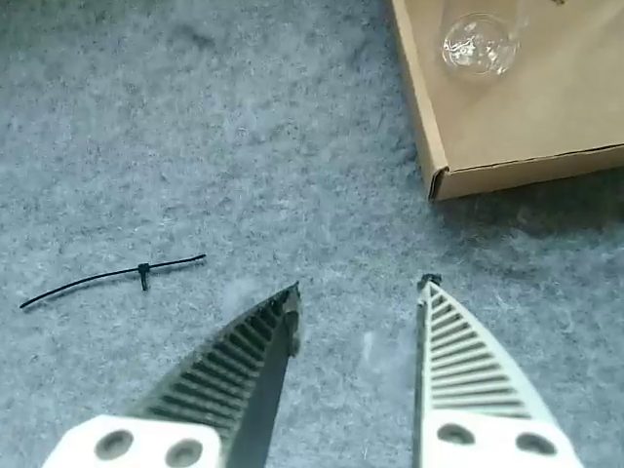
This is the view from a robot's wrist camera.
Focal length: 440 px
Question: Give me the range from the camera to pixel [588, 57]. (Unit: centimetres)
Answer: about 20.8 centimetres

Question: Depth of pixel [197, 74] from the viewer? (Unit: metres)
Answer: about 0.250 metres

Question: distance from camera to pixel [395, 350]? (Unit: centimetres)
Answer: about 19.9 centimetres

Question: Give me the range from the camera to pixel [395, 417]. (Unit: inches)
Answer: about 7.6 inches

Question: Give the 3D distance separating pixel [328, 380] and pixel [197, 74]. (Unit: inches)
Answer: about 7.1 inches

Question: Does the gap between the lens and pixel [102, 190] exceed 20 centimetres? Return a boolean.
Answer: true

